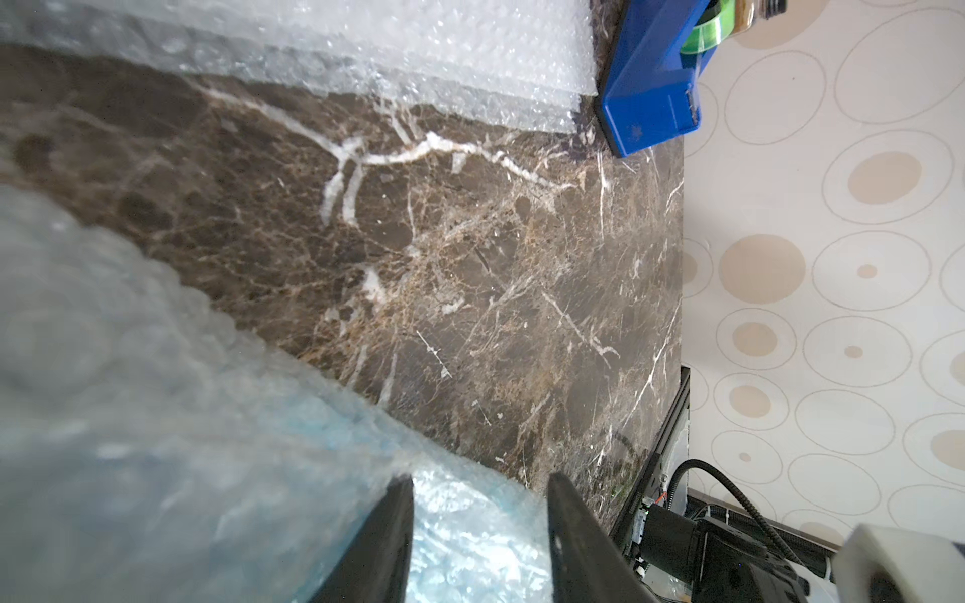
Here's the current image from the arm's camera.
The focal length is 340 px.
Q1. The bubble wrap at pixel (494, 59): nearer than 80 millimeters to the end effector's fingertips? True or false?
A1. false

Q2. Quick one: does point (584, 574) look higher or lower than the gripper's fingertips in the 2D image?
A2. lower

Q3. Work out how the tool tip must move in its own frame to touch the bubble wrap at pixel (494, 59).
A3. right by 8 millimeters, up by 113 millimeters and forward by 142 millimeters

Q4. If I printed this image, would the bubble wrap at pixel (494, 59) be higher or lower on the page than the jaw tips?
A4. higher

